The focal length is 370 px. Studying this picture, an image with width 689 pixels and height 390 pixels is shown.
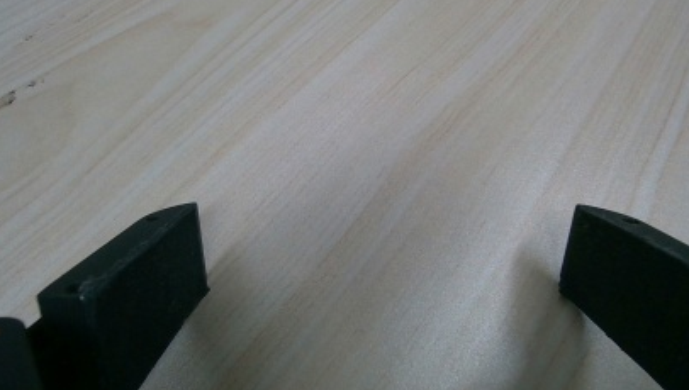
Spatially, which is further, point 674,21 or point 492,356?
point 674,21

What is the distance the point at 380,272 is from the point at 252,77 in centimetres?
8.2

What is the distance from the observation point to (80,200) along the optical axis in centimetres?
11.0

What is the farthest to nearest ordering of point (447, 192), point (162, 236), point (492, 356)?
point (447, 192) → point (492, 356) → point (162, 236)

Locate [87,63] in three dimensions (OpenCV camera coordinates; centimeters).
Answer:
(-9.4, -4.8, 13.4)

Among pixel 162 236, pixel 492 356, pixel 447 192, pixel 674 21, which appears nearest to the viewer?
pixel 162 236

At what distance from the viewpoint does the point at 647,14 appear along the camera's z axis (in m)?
0.144

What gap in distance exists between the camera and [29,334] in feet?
0.172

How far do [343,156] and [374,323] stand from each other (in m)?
0.051

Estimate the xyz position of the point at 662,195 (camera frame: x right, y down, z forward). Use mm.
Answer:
(96, 0, 109)

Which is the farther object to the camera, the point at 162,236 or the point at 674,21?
the point at 674,21

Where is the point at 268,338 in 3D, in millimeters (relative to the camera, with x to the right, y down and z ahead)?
(-19, 36, 94)

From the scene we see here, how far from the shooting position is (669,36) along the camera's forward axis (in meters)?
0.139

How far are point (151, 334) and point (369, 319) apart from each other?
50mm

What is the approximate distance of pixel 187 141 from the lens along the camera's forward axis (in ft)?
0.392

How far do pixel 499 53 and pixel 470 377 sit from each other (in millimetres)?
112

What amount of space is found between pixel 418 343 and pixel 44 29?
17.5cm

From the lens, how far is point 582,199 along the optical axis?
0.110 meters

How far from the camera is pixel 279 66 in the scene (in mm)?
133

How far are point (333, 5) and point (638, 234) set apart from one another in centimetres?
13.0

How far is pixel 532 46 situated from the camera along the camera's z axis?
0.451ft

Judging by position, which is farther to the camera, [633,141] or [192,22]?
[192,22]

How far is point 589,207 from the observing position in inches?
3.18
